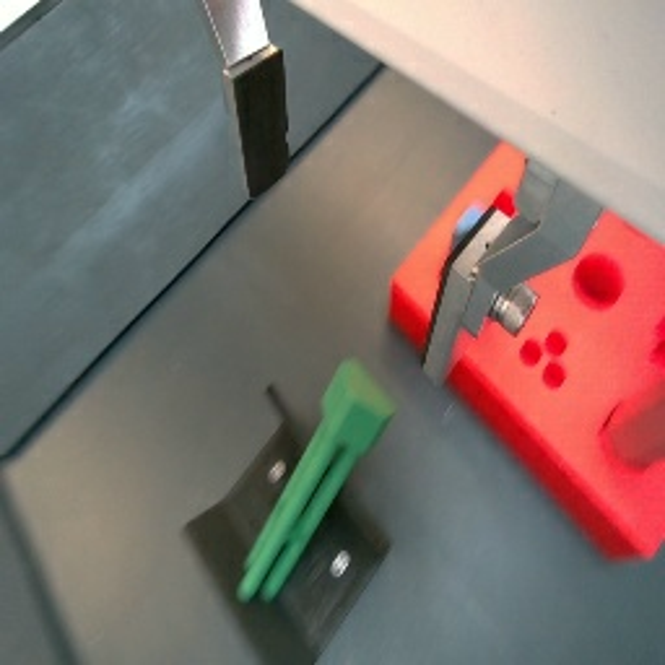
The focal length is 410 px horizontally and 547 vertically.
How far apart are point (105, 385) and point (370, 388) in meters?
0.280

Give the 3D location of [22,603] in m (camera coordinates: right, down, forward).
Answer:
(-0.246, 0.166, 0.327)

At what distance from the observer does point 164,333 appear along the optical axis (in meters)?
0.408

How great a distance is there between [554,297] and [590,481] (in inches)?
4.28

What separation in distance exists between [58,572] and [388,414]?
12.12 inches

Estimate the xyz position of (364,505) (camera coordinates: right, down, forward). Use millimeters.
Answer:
(33, 108, 337)

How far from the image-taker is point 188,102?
406 millimetres

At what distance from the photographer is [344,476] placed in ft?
0.907

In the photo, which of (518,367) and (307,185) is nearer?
(518,367)

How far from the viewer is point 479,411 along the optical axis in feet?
1.138

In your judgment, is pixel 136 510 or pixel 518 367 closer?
pixel 518 367

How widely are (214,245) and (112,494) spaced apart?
0.207 m

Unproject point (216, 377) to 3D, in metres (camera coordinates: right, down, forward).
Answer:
(-0.103, 0.033, 0.387)

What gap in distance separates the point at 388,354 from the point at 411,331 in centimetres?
2.7

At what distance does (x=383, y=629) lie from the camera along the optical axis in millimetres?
308

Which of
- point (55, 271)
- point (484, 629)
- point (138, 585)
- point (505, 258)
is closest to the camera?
point (505, 258)

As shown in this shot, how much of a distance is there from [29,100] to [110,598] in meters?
0.334

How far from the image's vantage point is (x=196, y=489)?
356 mm

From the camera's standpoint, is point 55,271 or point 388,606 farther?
point 55,271

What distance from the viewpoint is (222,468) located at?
360 millimetres

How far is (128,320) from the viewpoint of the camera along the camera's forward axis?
406 millimetres

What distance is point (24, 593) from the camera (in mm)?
332

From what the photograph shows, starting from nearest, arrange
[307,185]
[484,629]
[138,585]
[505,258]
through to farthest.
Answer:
[505,258]
[484,629]
[138,585]
[307,185]
